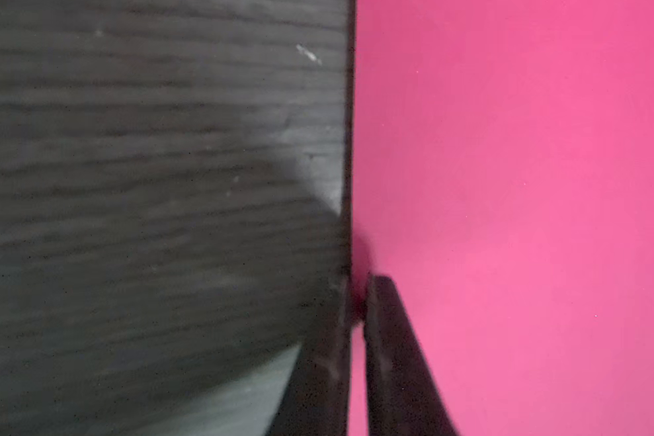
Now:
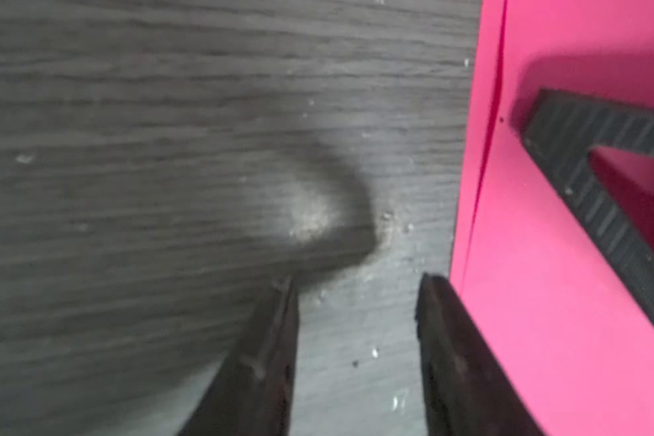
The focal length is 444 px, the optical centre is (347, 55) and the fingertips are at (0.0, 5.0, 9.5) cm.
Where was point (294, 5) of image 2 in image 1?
[216, 73]
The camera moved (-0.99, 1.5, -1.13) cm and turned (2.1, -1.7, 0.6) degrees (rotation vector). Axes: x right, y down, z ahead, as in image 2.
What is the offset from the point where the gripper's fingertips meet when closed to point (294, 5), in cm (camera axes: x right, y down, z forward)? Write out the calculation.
Match in image 1: (216, 73)
Lens distortion: small
Without the rotation = (216, 73) rotated by (-2.1, 1.7, -0.6) degrees = (230, 90)
Parallax in y = 90 - 5 = 85 px
Pixels from centre = 90 - 55 = 35 px
Depth = (focal length * move down - pixels from centre * move ahead) / parallax = (444 * 1.5 - 35 * (-1.13)) / 85 = (666 - (-39.55)) / 85 = 705.55 / 85 = 8.3 cm
Right of the camera = (x - centre x) * depth / focal length = (294 - 347) * 8.3 / 444 = -1.0 cm
Down from the camera = (y - centre y) * depth / focal length = (5 - 55) * 8.3 / 444 = -0.9 cm
From the fingertips = (right, down, depth) - fingertips = (-1.0, -0.9, 8.3) - (0.0, 5.0, 9.5) = (-1.0, -5.9, -1.2) cm
If I closed now, would that point be between the fingertips? no
